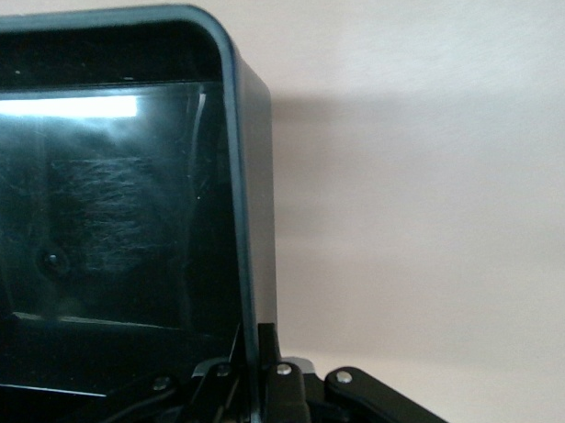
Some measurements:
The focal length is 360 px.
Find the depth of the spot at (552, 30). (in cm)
25.5
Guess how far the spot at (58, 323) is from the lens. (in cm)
24.7
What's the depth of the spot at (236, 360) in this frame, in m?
0.126
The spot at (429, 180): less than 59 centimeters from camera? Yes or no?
yes
